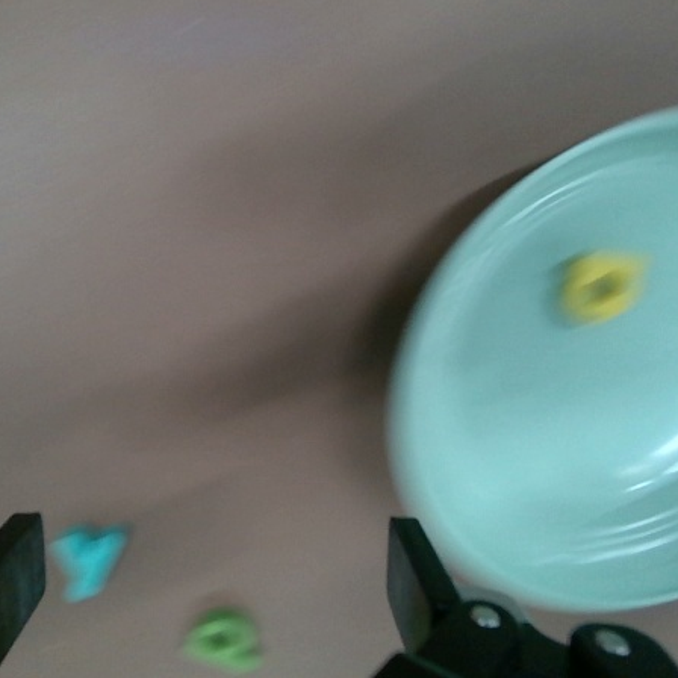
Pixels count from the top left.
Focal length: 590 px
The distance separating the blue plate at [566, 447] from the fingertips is 16.1cm.
